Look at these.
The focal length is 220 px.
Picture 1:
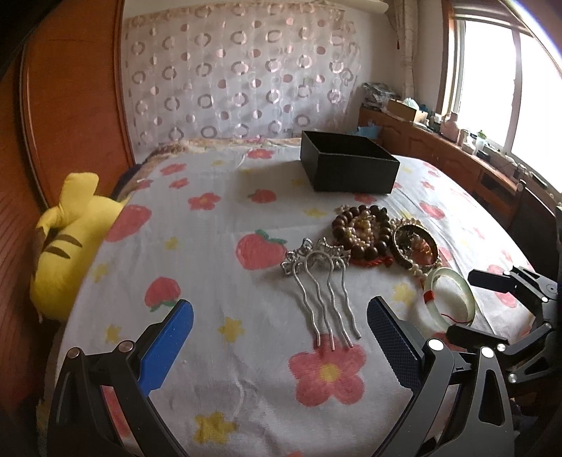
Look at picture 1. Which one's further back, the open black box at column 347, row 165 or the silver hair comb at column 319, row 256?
The open black box
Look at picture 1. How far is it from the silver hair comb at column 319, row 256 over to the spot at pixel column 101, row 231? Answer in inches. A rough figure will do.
Approx. 20 inches
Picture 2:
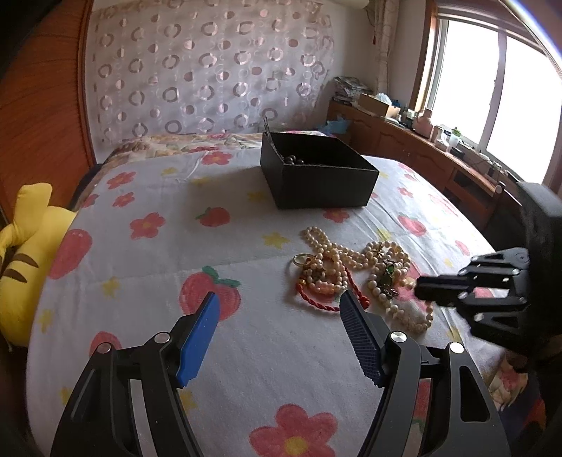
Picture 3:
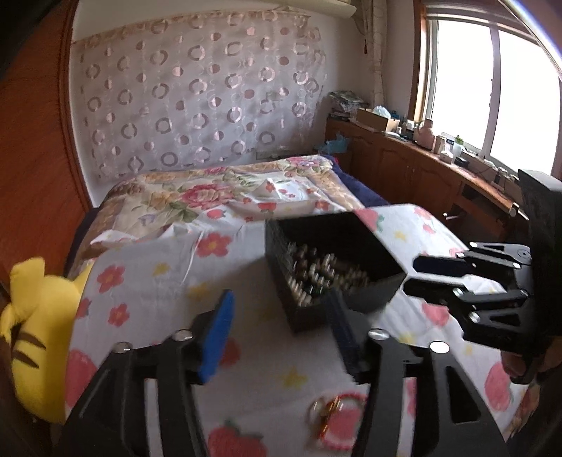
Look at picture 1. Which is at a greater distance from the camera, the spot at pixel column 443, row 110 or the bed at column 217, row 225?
The spot at pixel column 443, row 110
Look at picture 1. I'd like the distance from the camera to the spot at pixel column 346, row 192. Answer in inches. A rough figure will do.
Approx. 11 inches
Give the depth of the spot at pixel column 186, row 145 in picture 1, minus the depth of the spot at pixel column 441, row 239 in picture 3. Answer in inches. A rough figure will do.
30 inches
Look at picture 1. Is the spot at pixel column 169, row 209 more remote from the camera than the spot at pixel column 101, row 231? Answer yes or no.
No
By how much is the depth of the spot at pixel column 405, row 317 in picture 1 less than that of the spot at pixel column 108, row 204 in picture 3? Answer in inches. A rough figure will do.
27 inches
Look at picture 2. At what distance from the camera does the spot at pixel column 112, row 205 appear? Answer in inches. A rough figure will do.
Approx. 9 inches
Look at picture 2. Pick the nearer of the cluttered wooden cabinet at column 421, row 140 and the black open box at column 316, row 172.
The black open box
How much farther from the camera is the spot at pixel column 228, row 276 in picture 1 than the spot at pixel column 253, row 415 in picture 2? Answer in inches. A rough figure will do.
3 inches
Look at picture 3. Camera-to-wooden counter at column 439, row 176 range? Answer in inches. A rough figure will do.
Approx. 41 inches
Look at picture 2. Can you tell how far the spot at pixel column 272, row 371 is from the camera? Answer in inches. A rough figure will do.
Approx. 5 inches
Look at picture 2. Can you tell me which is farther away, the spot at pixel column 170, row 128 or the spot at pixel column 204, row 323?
The spot at pixel column 170, row 128
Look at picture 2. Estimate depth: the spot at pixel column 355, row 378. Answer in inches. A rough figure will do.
Approx. 5 inches
